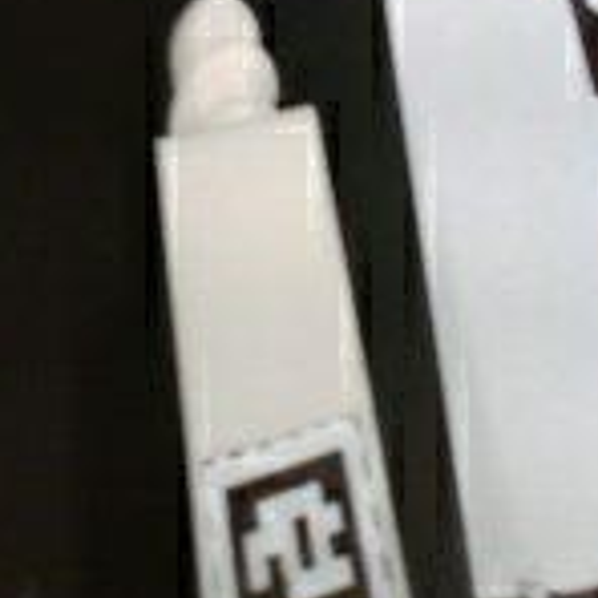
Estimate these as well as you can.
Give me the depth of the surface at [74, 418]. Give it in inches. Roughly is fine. 5 inches
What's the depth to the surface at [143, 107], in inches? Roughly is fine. 6 inches
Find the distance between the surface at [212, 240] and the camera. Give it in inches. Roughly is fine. 4 inches
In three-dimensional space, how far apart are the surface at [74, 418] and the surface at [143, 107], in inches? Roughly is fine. 2 inches
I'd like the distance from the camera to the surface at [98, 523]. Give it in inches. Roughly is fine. 5 inches
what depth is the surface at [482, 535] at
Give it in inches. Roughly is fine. 5 inches
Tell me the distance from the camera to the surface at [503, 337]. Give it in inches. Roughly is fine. 6 inches
